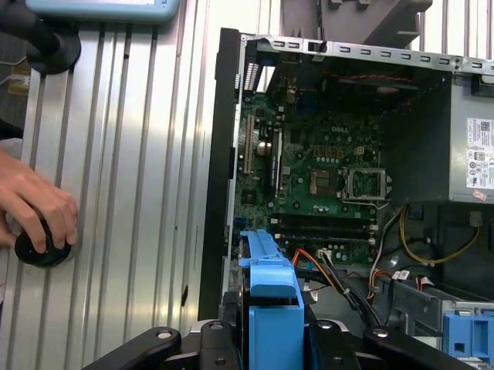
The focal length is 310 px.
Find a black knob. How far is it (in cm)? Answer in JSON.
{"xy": [47, 260], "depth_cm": 40.0}
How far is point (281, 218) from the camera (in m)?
0.446
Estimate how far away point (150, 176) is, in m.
0.462
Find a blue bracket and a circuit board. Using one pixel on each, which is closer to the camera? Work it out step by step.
Blue bracket: pixel (275, 324), depth ≈ 11.6 cm
Circuit board: pixel (294, 156), depth ≈ 46.0 cm
Comparison: 11.6 < 46.0
Closer: blue bracket
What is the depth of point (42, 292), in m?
0.438
